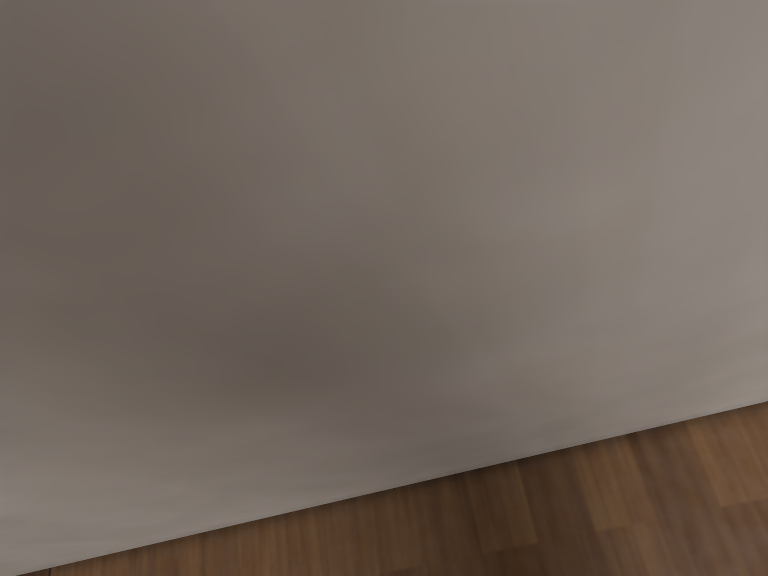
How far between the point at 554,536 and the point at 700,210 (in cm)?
109.8

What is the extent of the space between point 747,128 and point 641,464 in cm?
115.1

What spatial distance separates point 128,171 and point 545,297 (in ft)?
1.443

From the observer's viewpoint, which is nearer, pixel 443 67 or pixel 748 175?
pixel 443 67

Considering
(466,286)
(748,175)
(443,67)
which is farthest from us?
(466,286)

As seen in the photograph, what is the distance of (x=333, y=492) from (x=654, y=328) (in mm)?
979

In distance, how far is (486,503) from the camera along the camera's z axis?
57.17 inches

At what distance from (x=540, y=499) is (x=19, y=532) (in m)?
1.222

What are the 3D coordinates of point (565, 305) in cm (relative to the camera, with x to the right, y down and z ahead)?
(21.0, 2.0, 65.0)

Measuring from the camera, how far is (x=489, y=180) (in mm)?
424

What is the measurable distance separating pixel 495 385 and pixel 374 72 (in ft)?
2.118

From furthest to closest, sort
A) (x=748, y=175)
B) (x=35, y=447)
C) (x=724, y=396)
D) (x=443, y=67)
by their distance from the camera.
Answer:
(x=724, y=396)
(x=35, y=447)
(x=748, y=175)
(x=443, y=67)

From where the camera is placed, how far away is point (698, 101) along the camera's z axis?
38.5 cm

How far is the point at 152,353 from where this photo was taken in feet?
1.926

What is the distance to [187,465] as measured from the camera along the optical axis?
3.272ft

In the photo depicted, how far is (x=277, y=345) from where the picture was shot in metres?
0.619

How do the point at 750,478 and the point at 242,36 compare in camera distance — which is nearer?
the point at 242,36

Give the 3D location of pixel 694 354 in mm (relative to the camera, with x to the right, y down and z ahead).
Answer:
(498, 107, 903)

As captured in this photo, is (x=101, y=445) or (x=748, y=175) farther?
(x=101, y=445)

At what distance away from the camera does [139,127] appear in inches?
12.89

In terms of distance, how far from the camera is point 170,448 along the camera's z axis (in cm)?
89.1

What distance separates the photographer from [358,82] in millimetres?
324

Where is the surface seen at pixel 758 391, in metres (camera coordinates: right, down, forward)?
(0.812, 0.224, 1.221)
